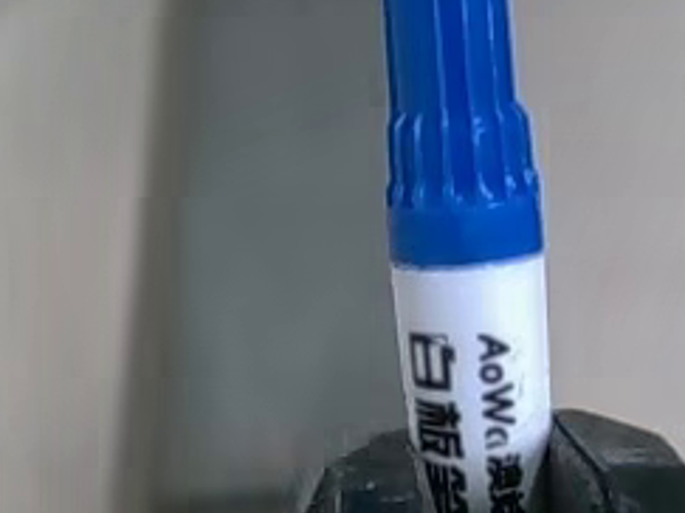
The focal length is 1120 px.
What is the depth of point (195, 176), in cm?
23.3
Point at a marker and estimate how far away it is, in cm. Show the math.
Position in the image: (466, 221)
Opposite edges: (409, 419), (550, 410)
Apparent span = √((550 - 409)² + (419 - 410)²) = 141 px
Physical span ≈ 1.2 cm
Depth = focal length × physical span / apparent span = 1120 × 1.2 / 141 = 9.5 cm
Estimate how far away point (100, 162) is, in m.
0.237
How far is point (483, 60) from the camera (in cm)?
9.0
